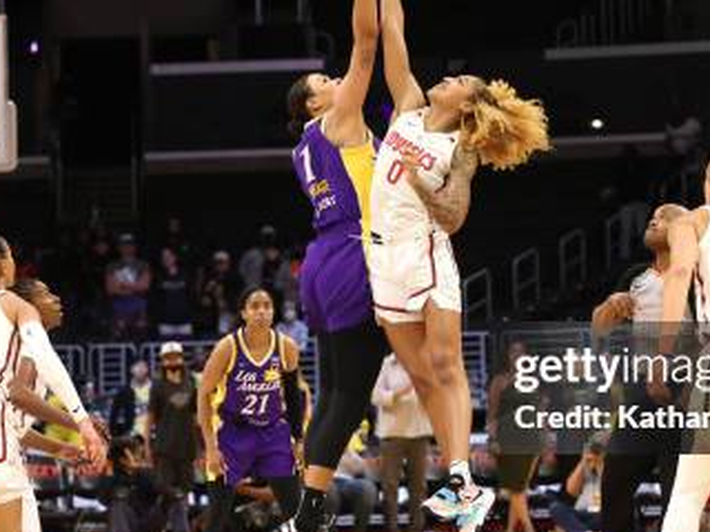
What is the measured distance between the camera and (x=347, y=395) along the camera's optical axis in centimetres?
1010

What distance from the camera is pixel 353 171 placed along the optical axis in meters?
10.3

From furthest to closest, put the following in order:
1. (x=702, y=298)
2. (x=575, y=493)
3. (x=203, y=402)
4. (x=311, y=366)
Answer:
(x=311, y=366) > (x=575, y=493) > (x=203, y=402) > (x=702, y=298)

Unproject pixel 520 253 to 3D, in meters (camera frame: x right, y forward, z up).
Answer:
(2.38, 32.90, 0.18)

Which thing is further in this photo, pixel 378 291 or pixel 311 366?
pixel 311 366

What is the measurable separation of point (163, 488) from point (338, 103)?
408 inches

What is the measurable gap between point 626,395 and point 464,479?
6.96 feet

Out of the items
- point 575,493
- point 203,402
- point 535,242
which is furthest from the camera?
point 535,242

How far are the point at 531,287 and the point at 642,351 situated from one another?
63.6ft

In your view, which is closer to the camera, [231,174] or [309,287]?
[309,287]

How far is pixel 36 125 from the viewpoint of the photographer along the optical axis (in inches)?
1337

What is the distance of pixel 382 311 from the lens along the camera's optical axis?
391 inches

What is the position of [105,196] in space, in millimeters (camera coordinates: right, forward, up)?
(-3772, 34571, 1056)

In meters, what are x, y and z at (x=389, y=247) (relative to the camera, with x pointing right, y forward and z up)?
(0.15, 9.88, 0.08)

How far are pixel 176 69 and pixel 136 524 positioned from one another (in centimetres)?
1433

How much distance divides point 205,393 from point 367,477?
7.56 meters

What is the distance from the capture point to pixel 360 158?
10.3 meters

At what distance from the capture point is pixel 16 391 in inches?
408

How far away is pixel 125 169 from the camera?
3528 centimetres

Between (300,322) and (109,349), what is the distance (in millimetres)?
2240

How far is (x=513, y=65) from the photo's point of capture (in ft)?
111

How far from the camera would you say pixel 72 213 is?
3426cm

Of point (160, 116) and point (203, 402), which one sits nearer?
point (203, 402)
